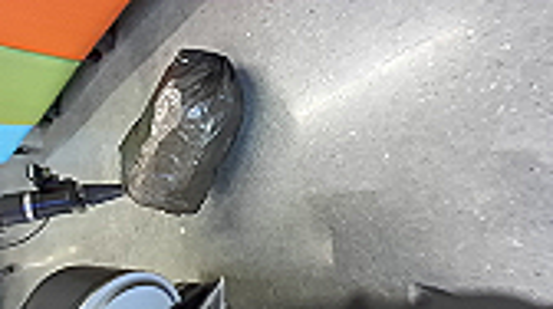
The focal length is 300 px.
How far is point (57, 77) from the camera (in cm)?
114.0
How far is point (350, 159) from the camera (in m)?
0.571
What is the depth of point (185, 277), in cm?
87.4
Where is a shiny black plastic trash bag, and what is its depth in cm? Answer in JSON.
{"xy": [185, 136], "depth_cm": 58.9}
